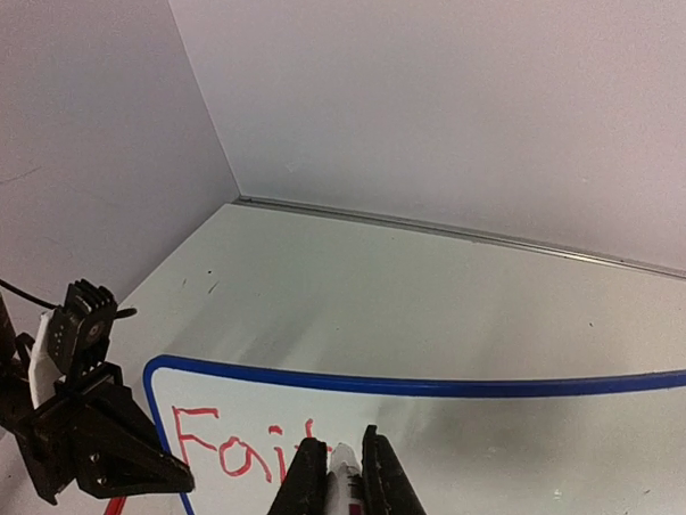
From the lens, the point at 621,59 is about 28.9 cm away.
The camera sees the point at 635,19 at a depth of 25.4 cm.
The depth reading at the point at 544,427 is 13.4 cm.
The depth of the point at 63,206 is 47.2 cm.
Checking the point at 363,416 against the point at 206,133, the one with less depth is the point at 363,416.
